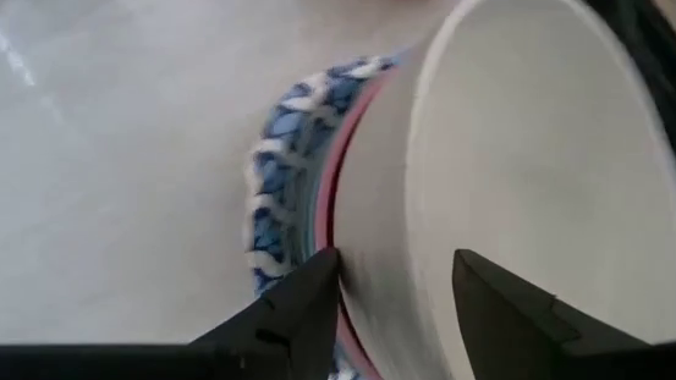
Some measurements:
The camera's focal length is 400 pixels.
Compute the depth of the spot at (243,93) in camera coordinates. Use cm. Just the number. 26.4
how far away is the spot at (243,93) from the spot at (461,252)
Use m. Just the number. 0.204
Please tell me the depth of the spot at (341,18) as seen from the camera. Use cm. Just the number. 29.7
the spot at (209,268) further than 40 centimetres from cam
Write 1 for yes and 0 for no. 0
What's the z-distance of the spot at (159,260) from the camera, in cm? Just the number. 22.8
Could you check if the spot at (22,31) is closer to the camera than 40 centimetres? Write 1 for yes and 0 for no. 1
